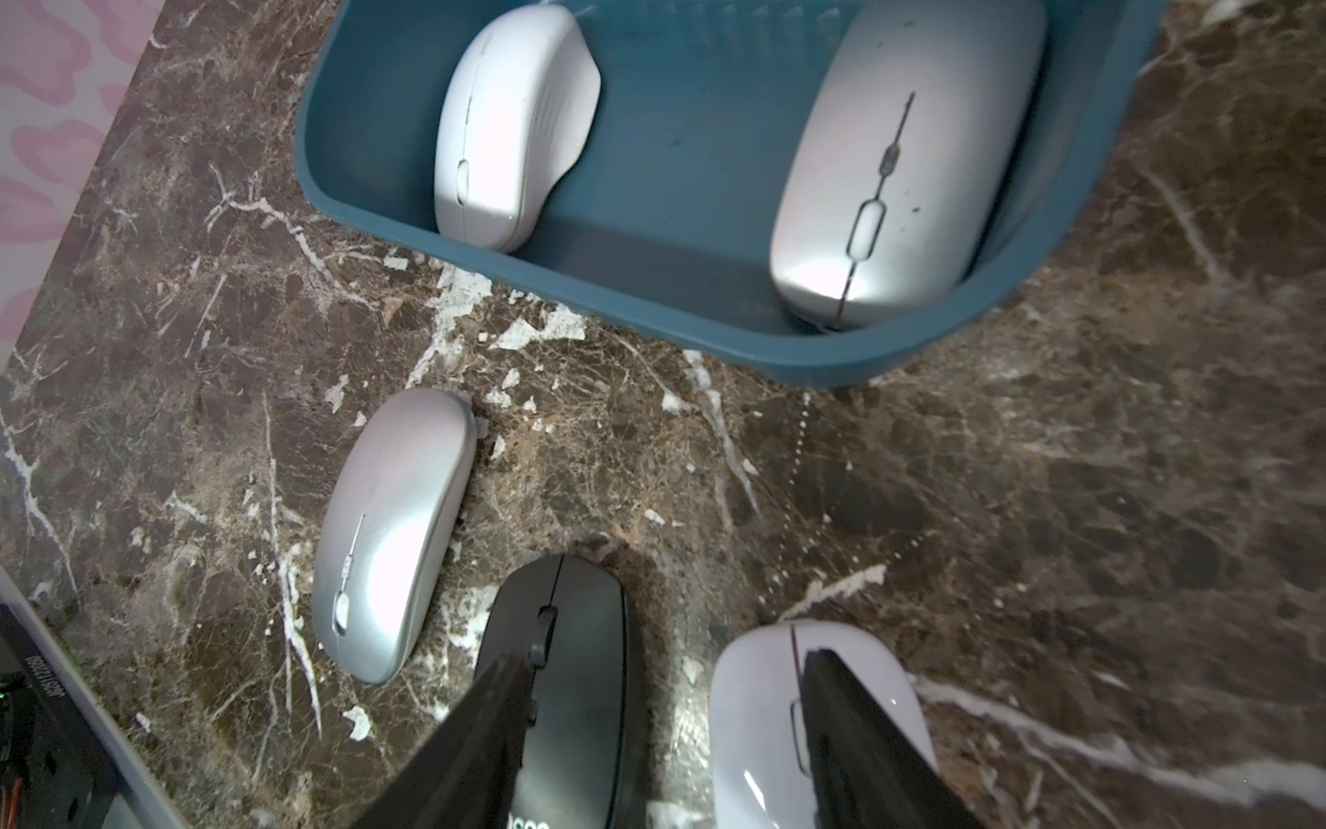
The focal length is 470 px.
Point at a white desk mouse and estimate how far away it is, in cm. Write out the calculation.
Pixel: (522, 93)
Edge pixels: (444, 102), (583, 146)
Size in the image = √((583 - 444)² + (146 - 102)²) = 146 px
Real size ≈ 6.1 cm
Distance = focal length · real size / size in the image = 470 · 6.1 / 146 = 19.6 cm
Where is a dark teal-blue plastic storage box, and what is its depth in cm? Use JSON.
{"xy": [646, 249], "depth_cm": 18.5}
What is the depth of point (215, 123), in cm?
34.4
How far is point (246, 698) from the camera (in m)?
0.223
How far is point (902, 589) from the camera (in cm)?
13.5
